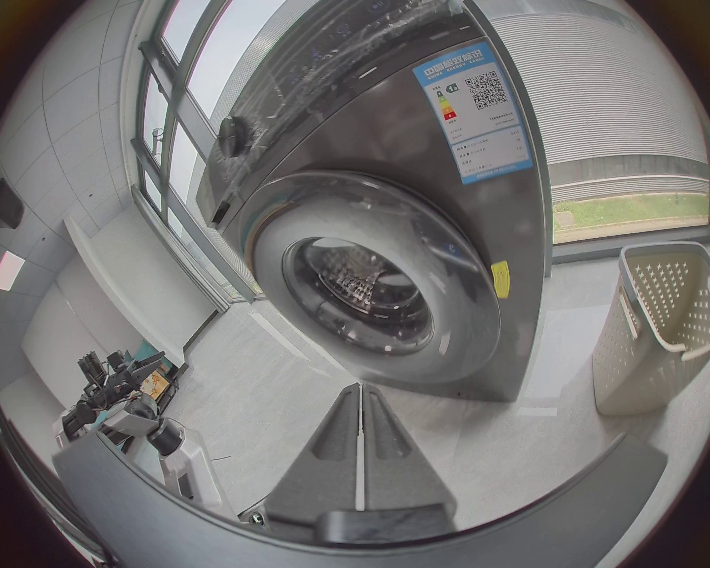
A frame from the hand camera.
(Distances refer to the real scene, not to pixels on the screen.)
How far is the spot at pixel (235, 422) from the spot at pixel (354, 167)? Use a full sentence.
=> From the spot at pixel (235, 422) to the spot at pixel (354, 167) it is 134.3 cm.
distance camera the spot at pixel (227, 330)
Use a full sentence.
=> The depth of the spot at pixel (227, 330) is 215.2 cm.
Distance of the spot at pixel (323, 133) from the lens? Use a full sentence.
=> Along the camera's viewing axis, the spot at pixel (323, 133) is 16.3 cm out.
